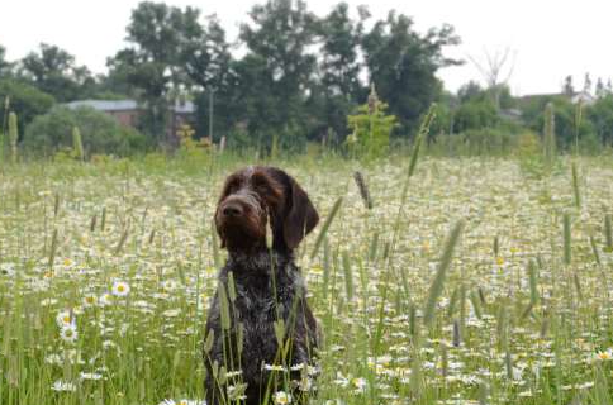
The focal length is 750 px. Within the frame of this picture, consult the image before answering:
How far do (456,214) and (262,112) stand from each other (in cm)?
4146

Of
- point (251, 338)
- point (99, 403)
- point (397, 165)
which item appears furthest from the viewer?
point (397, 165)

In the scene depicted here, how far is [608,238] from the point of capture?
302 cm

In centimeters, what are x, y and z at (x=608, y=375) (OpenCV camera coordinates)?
(154, 88, 390)

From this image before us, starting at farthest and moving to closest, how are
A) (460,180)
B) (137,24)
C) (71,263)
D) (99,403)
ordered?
(137,24), (460,180), (71,263), (99,403)

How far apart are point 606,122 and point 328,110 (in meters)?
19.2

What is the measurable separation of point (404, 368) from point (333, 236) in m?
3.89

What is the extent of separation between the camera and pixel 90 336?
15.1 ft

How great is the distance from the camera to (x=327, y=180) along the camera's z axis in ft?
44.0

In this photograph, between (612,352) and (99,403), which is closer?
(99,403)

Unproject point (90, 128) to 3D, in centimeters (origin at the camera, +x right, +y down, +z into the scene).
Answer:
(-1554, -534, 5353)

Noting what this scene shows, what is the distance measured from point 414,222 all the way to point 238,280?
4595 mm

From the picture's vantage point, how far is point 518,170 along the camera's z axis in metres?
16.7

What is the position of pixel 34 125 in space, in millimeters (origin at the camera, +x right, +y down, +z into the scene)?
(-20796, -5879, 56744)

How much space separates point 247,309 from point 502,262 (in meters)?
2.58

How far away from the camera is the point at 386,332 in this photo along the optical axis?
458cm

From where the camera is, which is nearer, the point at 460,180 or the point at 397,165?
the point at 460,180

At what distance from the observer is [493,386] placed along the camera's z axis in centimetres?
296

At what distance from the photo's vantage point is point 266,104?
50.1 m

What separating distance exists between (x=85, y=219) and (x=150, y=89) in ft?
178

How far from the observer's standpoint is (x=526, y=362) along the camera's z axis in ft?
12.7

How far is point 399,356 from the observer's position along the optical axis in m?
4.10

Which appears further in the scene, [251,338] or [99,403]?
[251,338]
